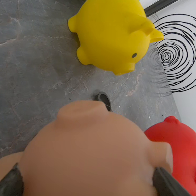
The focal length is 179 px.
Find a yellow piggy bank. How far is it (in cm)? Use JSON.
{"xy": [109, 32], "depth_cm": 23.0}
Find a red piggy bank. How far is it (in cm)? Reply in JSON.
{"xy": [183, 151], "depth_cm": 25.9}
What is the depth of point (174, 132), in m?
0.28
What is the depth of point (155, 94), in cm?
52.6
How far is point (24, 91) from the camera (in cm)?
17.7
